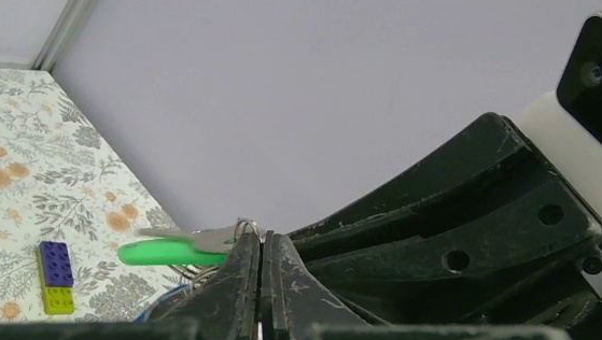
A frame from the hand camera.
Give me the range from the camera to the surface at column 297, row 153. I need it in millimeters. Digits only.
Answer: 733
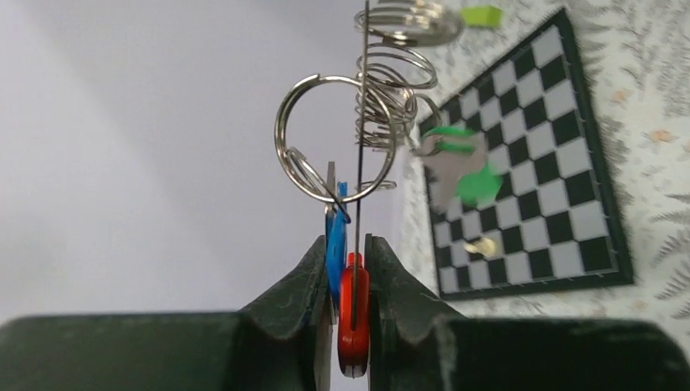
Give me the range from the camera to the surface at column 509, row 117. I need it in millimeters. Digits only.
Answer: 520
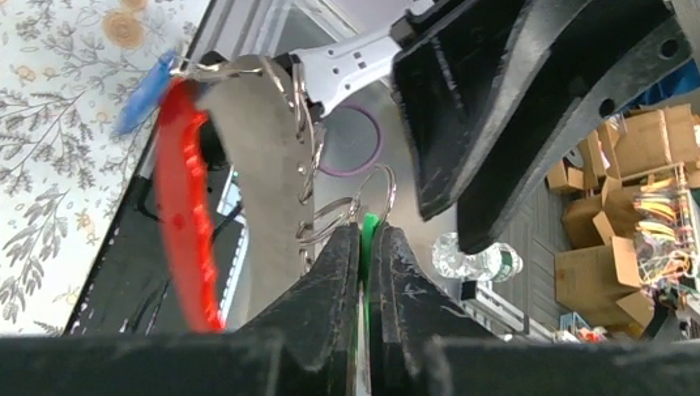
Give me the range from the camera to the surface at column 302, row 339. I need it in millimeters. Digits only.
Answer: 78
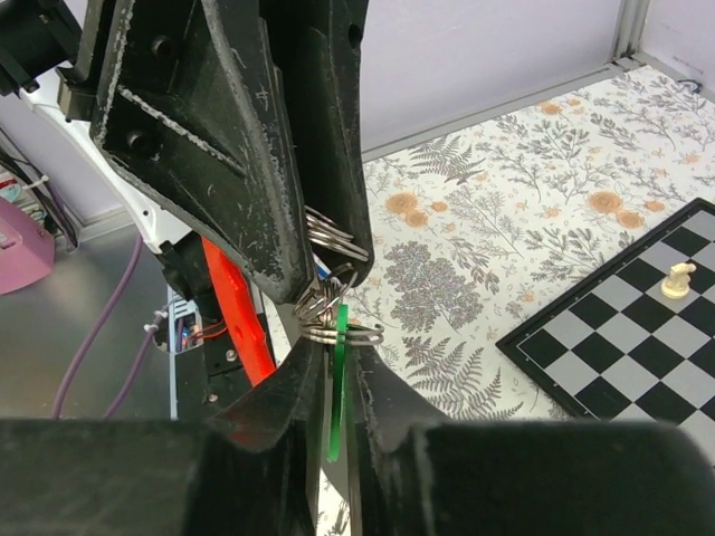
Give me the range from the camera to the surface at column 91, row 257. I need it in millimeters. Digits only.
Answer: 760
